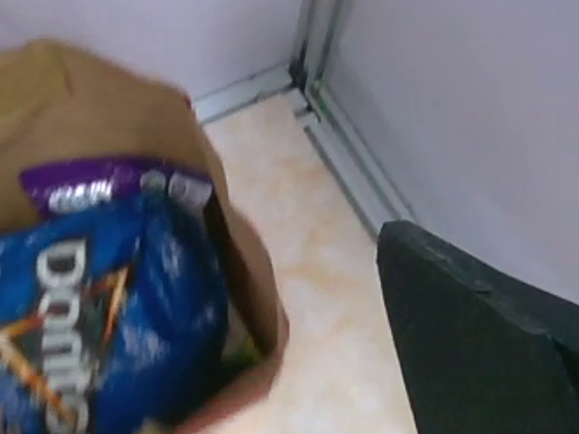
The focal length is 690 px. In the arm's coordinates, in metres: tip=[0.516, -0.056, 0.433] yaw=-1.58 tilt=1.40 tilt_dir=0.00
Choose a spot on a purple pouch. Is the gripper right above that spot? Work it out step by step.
Purple pouch: pixel (113, 181)
Spot straight below the gripper: (196, 419)
Offset right in the picture ≈ -0.054 m
Offset up in the picture ≈ 0.143 m
Picture right, in the arm's axes = (cos(yaw), sin(yaw)) = (cos(-1.58), sin(-1.58)) = (-0.009, -1.000)
Picture up, in the arm's axes = (-sin(yaw), cos(yaw)) = (1.000, -0.009)
Move = offset right · picture right + offset up · picture up = -0.054 · (-0.009, -1.000) + 0.143 · (1.000, -0.009) = (0.143, 0.053) m
Target = tip + move = (0.516, -0.056) + (0.143, 0.053) = (0.659, -0.003) m
Distance to move = √(0.143² + 0.053²) = 0.153 m
Lined up (within 0.02 m)? 0.153 ≥ 0.02, so no
